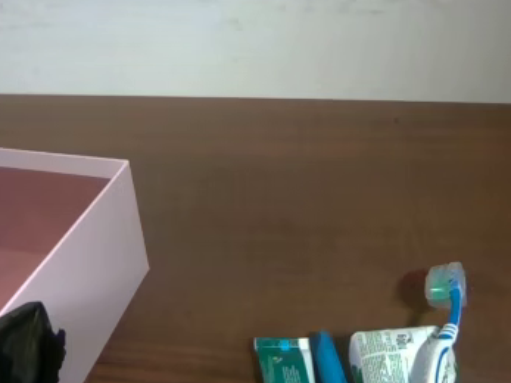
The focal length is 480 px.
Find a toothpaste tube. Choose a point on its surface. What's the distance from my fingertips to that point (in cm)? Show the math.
Where the fingertips would meet: pixel (280, 328), depth ≈ 9.5 cm
Toothpaste tube: pixel (283, 354), depth ≈ 27.6 cm
Ahead = object depth - fingertip depth = 27.6 - 9.5 = 18.1 cm
Right of the fingertips ≈ 0.1 cm
Down from the fingertips ≈ 8.1 cm
Straight-line distance = sqrt(ahead^2 + right^2 + down^2) = sqrt(18.1^2 + 0.1^2 + 8.1^2) = 19.8 cm
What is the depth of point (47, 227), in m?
0.347
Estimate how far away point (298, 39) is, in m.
0.592
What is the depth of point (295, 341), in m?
0.287
